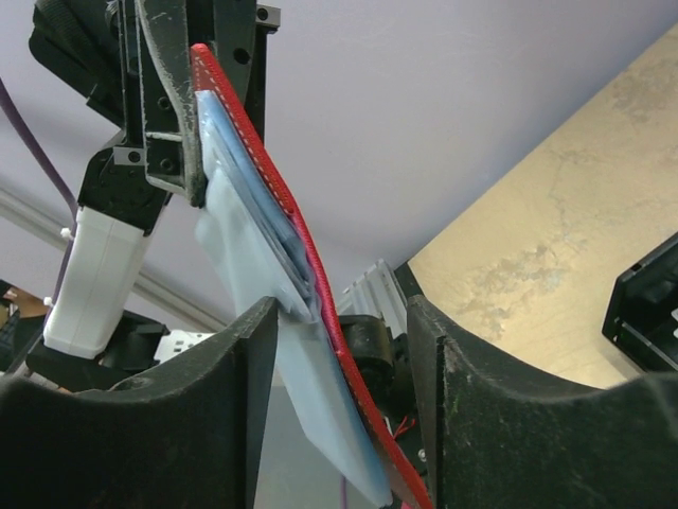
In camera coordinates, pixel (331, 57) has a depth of 0.589m.
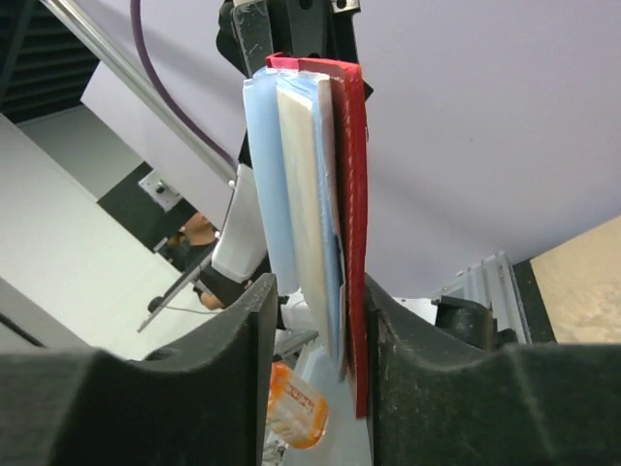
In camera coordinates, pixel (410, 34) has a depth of 0.564m.
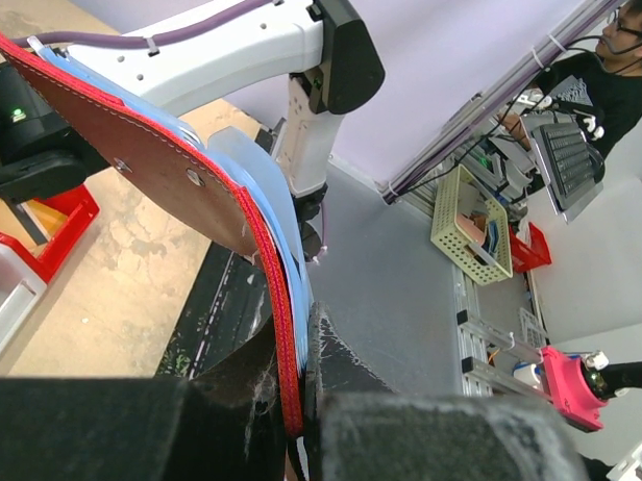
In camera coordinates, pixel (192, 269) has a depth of 0.584m.
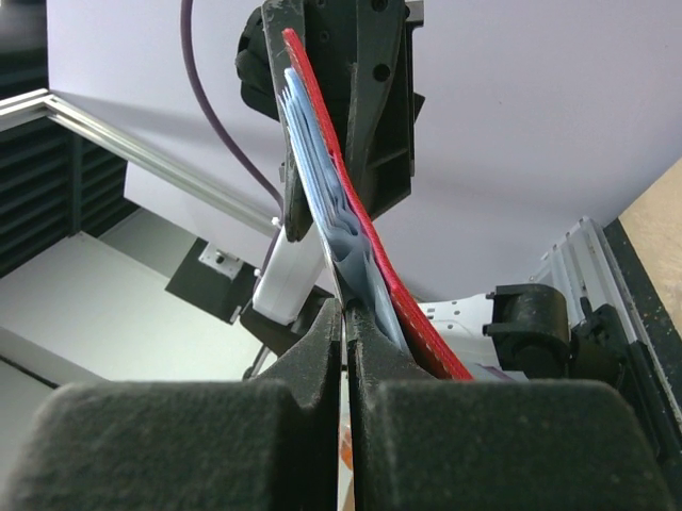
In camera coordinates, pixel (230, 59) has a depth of 0.639m.
